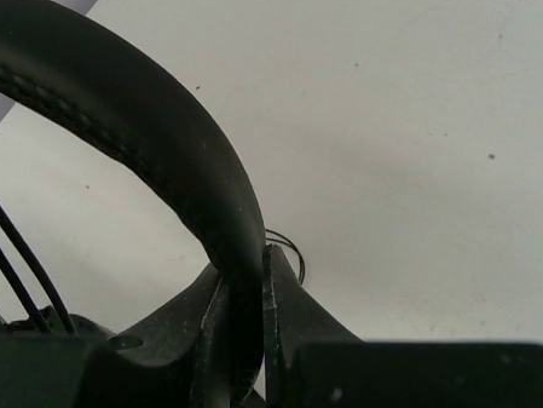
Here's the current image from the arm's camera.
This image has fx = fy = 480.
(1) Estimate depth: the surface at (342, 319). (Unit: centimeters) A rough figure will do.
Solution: 50 cm
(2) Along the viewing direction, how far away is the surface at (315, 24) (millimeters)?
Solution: 663 mm
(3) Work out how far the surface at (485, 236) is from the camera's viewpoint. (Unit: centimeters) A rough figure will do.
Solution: 49 cm
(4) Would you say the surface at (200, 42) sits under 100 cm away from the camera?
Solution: yes
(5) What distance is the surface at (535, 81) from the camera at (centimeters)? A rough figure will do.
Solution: 53 cm
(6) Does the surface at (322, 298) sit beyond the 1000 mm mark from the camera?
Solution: no
